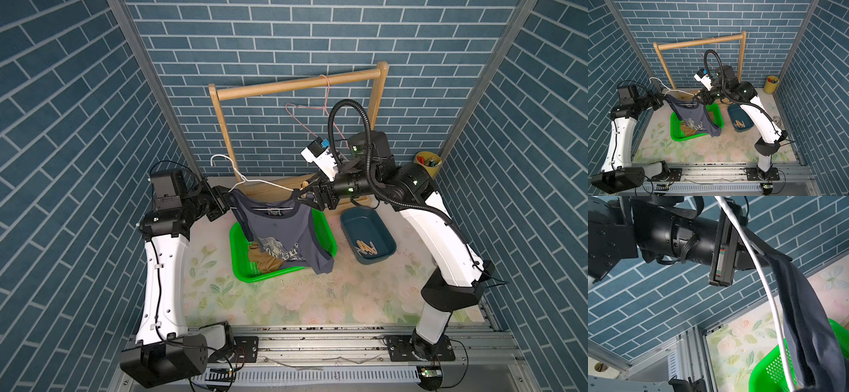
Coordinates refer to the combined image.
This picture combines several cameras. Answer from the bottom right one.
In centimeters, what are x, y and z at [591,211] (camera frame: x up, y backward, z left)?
(7.3, -23.7, 11.9)

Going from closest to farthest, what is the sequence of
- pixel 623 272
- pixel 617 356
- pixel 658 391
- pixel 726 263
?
pixel 726 263
pixel 658 391
pixel 623 272
pixel 617 356

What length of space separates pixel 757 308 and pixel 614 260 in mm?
528

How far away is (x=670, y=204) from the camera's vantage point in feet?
0.828

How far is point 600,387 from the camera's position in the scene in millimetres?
378

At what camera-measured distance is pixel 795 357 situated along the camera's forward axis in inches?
8.24

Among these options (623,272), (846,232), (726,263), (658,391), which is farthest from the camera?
(846,232)

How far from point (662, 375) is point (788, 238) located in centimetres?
59.8

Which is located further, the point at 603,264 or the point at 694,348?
the point at 694,348

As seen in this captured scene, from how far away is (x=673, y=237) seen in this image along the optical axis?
0.261 metres

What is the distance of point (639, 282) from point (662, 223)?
42.3cm

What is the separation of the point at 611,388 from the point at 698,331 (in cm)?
39.6

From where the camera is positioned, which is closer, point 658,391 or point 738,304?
point 658,391

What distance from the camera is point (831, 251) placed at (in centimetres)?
72.6

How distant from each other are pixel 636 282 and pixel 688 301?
0.525 ft

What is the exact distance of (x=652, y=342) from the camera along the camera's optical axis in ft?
2.623

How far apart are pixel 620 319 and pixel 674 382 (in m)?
0.308

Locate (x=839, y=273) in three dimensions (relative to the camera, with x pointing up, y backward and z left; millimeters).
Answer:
(68, -646, -418)

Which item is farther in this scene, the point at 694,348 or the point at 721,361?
the point at 694,348

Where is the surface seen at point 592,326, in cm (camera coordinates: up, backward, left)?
(-9.3, -70.3, 36.3)

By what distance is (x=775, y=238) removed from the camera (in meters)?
0.647

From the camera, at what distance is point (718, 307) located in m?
0.765

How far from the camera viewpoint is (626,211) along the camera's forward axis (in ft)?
0.804
